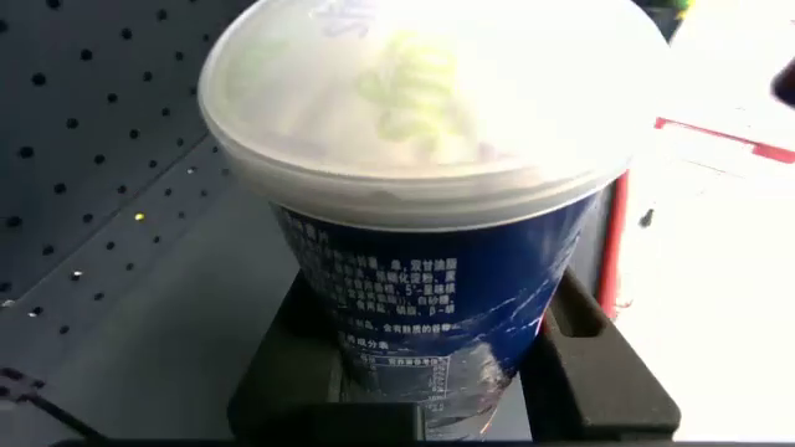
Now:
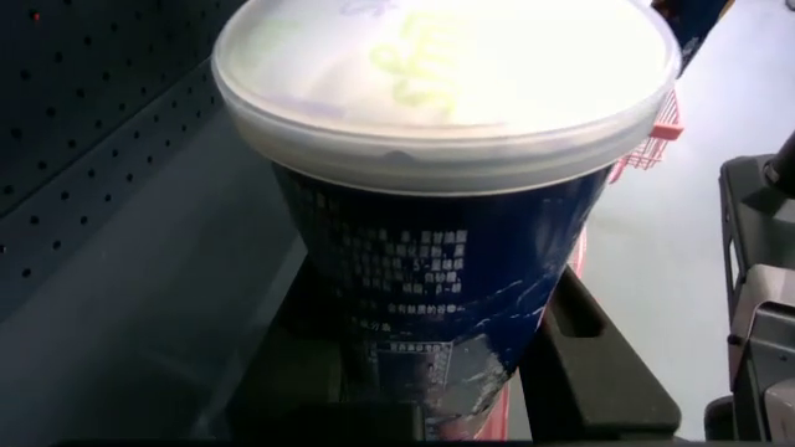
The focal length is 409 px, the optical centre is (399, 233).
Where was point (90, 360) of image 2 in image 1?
[205, 342]
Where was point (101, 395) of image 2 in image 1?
[215, 379]
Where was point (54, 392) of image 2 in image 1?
[176, 368]
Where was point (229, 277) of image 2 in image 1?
hidden
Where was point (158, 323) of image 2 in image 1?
[266, 316]
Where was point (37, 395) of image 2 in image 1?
[162, 368]
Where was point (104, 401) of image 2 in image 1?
[219, 385]
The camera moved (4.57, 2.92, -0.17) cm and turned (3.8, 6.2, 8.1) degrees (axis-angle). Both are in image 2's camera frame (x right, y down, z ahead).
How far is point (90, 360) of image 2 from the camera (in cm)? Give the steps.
Same point in image 1: (205, 342)
Lens distortion: small
Without the rotation = (205, 342) rotated by (-3.8, -6.2, -8.1) degrees = (164, 411)
Disparity in x = 164 - 90 = 74 px
Pixels from centre = 164 - 399 = -235 px
Depth = (focal length * move right - pixels from centre * move ahead) / disparity = (409 * 4.57 - (-235) * (-0.17)) / 74 = (1869.13 - 39.95) / 74 = 1829.18 / 74 = 24.7 cm
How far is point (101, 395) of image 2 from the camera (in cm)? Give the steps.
Same point in image 1: (215, 379)
Lens distortion: small
Without the rotation = (215, 379) rotated by (-3.8, -6.2, -8.1) degrees = (179, 450)
Disparity in x = 179 - 101 = 78 px
Pixels from centre = 179 - 399 = -220 px
Depth = (focal length * move right - pixels from centre * move ahead) / disparity = (409 * 4.57 - (-220) * (-0.17)) / 78 = (1869.13 - 37.4) / 78 = 1831.73 / 78 = 23.5 cm
